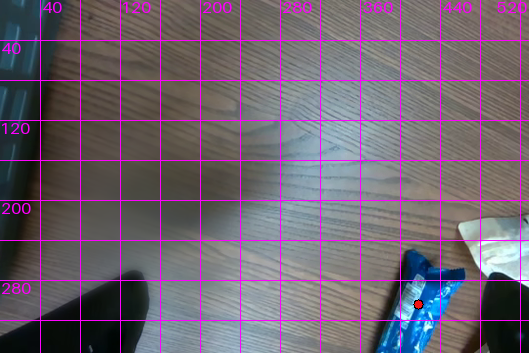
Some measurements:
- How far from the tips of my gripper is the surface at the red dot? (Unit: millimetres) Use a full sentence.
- From the end effector fingertips to the surface at the red dot it is 256 millimetres.
